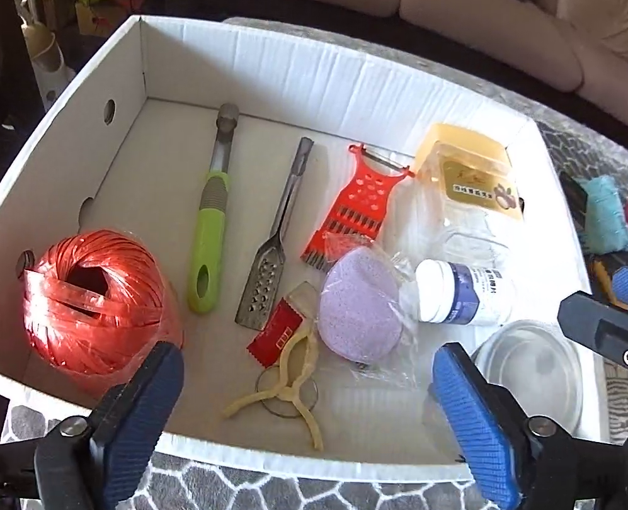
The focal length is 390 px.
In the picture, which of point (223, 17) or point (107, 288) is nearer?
point (107, 288)

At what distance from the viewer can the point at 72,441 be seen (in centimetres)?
6.5

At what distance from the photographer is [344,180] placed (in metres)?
0.361

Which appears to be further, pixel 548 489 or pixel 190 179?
pixel 190 179

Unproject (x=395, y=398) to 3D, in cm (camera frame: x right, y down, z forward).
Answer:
(6.0, 10.5, 26.7)

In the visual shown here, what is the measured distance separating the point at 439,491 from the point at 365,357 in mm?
121

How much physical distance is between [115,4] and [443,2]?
1.014 m

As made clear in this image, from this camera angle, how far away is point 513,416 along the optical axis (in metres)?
0.077

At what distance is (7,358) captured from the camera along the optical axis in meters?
0.190

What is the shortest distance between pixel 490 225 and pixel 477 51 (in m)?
0.896

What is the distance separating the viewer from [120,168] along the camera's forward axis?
31.3cm

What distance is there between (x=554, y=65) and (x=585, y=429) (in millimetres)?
1138

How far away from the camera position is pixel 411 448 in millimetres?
249

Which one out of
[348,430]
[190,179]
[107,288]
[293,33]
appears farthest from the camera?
[293,33]

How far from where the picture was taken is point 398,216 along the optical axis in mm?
352

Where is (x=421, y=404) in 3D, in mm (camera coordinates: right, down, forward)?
(80, 112, 268)

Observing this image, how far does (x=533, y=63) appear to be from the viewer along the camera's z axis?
0.914 m

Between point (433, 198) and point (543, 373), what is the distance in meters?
0.172

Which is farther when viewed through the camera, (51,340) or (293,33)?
(293,33)

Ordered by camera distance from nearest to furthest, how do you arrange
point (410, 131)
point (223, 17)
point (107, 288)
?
point (107, 288), point (410, 131), point (223, 17)

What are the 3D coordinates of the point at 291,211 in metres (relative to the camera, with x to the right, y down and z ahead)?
(-0.019, -0.037, 0.328)

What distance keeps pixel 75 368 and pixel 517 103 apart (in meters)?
0.685

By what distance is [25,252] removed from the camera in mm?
203
